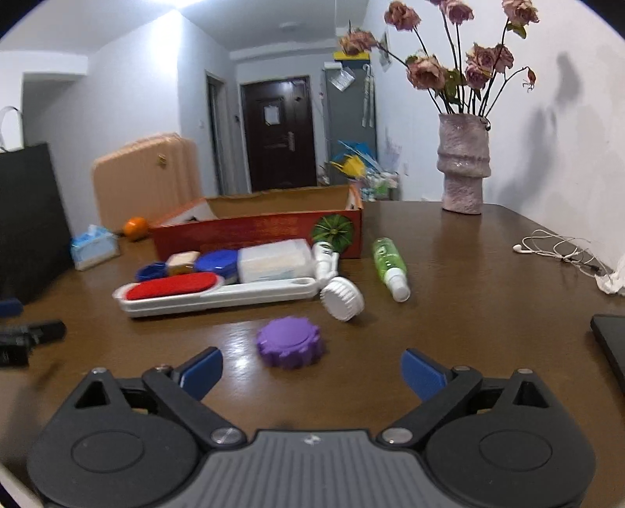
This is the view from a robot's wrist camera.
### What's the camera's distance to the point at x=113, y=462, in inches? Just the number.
1.6

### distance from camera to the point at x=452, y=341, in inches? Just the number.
9.1

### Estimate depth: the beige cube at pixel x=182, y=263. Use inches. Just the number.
14.2

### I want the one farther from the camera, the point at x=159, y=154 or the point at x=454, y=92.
point at x=159, y=154

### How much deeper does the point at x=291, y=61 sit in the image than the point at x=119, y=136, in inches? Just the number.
55.3

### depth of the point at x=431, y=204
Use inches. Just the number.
27.9

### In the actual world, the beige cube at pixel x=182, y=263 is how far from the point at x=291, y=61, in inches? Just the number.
196.6

